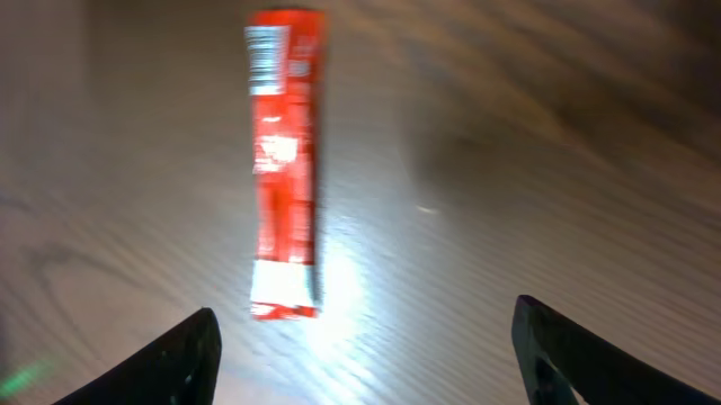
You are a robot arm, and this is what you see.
Q: How far would the fingers have to move in a straight line to touch the red packet?
A: 0.14 metres
